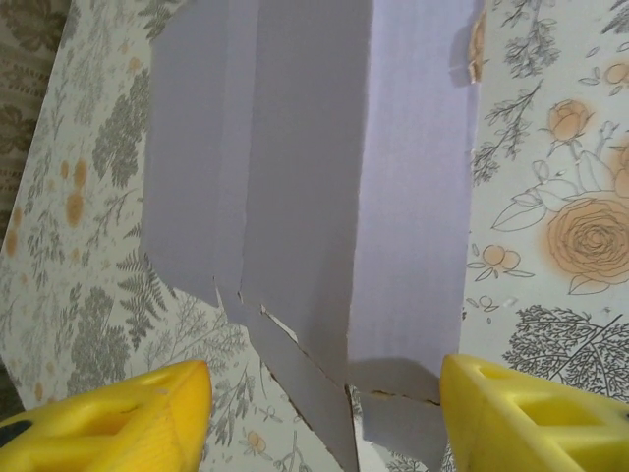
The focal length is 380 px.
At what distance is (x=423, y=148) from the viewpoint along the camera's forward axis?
103 millimetres

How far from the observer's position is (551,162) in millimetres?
185

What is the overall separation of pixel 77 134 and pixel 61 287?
0.181m

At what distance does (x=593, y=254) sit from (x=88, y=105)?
48.7cm

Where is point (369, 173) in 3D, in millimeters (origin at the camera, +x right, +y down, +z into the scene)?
(14, -17, 104)

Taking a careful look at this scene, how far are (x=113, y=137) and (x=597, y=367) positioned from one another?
44.0 centimetres

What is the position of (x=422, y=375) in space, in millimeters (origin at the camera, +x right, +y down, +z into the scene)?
(29, 38, 105)

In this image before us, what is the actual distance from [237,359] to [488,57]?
259 millimetres

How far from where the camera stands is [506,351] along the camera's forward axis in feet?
0.632

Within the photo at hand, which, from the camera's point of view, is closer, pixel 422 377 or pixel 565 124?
pixel 422 377

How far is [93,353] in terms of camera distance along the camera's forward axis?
405 millimetres

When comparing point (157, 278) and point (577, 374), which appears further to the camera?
point (157, 278)

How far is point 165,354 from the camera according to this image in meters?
0.339

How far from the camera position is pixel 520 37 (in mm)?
194

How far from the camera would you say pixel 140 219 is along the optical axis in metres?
0.368

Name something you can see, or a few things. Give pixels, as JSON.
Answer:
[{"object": "paper box", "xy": [323, 177]}]

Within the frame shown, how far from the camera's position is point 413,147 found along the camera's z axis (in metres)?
0.103

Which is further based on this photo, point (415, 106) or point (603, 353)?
point (603, 353)
